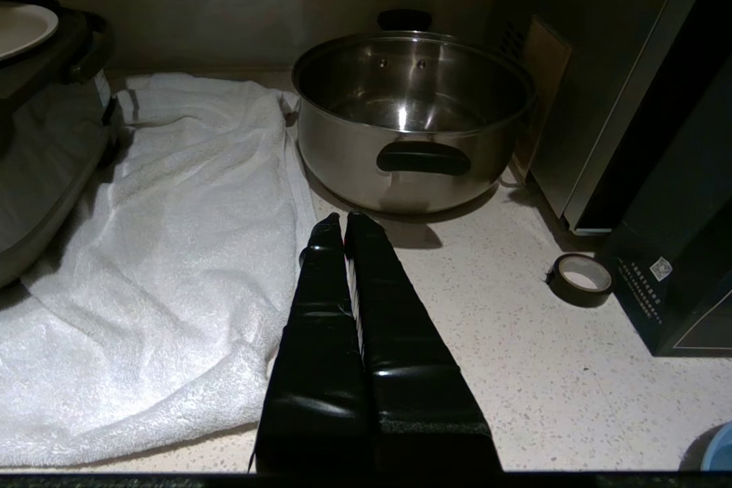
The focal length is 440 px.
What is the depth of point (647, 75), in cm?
31.1
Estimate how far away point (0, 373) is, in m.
0.32
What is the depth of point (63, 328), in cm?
34.5
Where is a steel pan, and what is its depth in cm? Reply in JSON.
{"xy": [414, 114], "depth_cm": 54.6}
